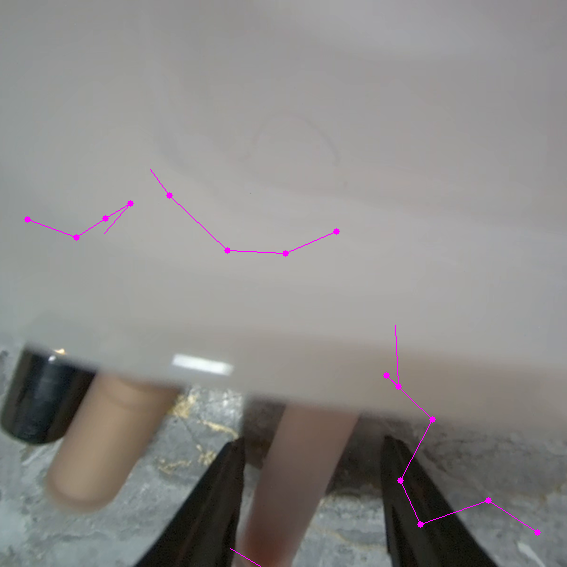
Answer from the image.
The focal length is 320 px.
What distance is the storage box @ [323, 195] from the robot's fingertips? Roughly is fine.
~7cm
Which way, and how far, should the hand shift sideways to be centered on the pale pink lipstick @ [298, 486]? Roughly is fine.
1cm left
